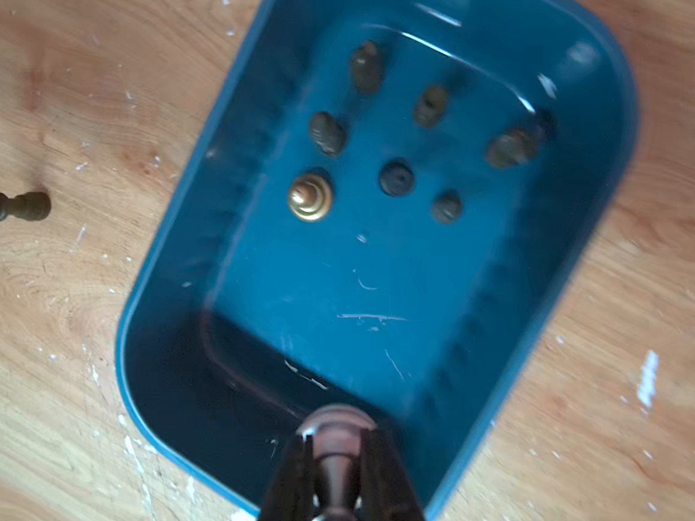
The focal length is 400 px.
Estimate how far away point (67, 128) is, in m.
0.26
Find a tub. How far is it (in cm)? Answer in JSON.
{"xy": [339, 287], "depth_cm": 24.1}
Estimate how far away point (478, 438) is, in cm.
18.1
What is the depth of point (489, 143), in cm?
22.7
